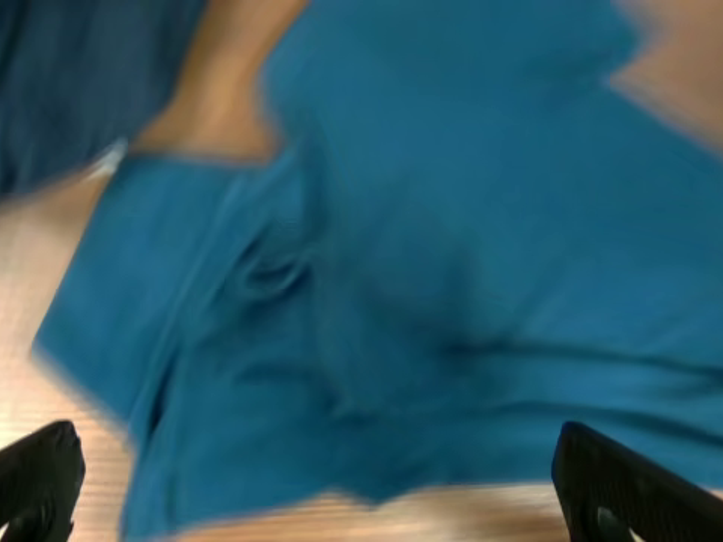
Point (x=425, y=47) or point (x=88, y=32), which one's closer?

Point (x=88, y=32)

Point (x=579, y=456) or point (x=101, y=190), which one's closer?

Point (x=579, y=456)

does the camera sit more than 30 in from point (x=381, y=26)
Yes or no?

No

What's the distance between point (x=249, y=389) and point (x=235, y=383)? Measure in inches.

0.4 in

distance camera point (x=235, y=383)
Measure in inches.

12.4 in

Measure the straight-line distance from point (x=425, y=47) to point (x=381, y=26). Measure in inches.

1.4 in

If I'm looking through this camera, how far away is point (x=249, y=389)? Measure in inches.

12.6 in

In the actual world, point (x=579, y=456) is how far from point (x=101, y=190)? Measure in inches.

10.8 in

